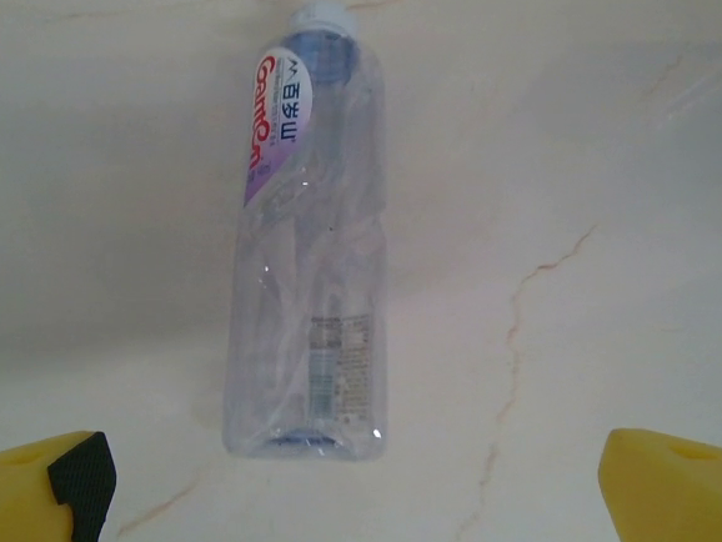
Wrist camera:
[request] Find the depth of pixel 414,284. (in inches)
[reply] 8.8 inches
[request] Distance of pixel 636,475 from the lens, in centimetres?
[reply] 8.4 centimetres
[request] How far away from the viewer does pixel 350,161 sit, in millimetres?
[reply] 172 millimetres
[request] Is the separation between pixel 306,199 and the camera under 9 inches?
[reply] Yes
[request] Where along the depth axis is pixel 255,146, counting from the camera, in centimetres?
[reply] 17.6 centimetres
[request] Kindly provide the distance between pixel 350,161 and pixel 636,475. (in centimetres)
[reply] 12.5 centimetres
